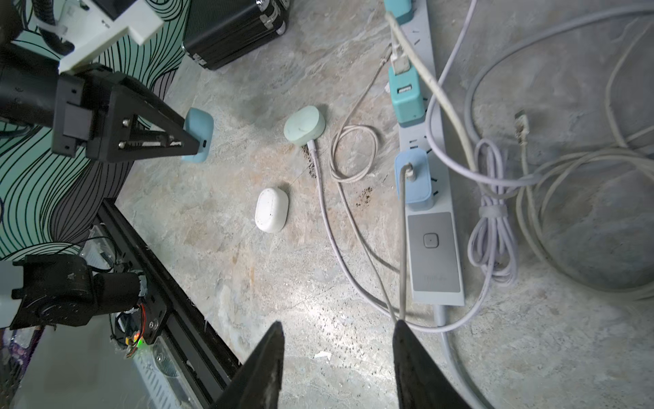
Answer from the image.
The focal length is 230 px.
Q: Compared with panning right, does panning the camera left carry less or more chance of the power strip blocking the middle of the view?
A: Less.
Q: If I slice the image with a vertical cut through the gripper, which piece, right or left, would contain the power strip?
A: Right.
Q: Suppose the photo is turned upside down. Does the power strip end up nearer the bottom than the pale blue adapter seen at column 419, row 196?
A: No.
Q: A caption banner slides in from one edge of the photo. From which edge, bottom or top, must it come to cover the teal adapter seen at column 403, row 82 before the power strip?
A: Top.
